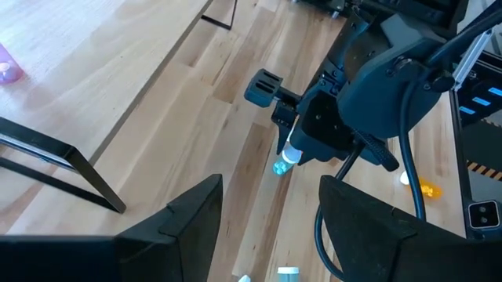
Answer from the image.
If the white cap at (283,270) slides right in the image, does the sideways gap between it and the pink bottle at (14,70) get smaller?
no
Suppose a caption reads 'the pink bottle at (14,70) appears on the right side of the white cap at (283,270)'. Is the caption correct?
no
